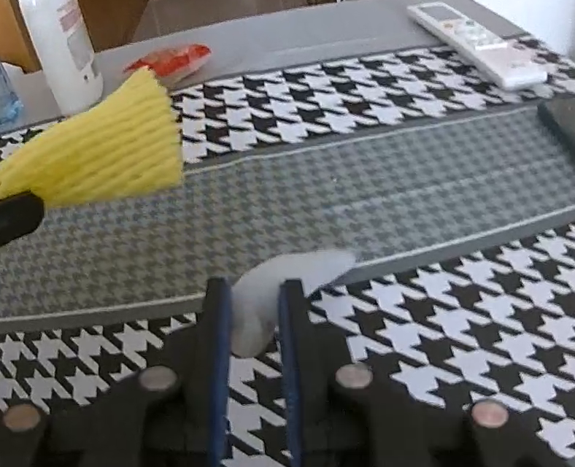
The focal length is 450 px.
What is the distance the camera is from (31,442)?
6.0 centimetres

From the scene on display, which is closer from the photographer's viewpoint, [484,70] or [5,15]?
[484,70]

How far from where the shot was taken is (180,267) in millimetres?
235

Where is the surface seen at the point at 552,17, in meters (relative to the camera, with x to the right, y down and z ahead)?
(0.999, -0.749, 1.292)

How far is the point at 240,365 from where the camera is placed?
0.191m

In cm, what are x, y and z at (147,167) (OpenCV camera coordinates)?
(-5.7, -2.6, 17.6)

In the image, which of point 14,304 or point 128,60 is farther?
point 128,60

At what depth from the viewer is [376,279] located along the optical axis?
21.5cm

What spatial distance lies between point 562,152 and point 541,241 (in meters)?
0.090

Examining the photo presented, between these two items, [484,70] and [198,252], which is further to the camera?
[484,70]

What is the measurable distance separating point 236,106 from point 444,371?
258mm

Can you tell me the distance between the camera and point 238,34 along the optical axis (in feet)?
1.513

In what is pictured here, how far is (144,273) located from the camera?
0.234 metres

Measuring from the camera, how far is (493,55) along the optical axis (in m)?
0.327

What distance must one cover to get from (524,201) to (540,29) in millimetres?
1522

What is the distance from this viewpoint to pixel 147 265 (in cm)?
23.7

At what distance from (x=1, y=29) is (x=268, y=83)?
4.283ft
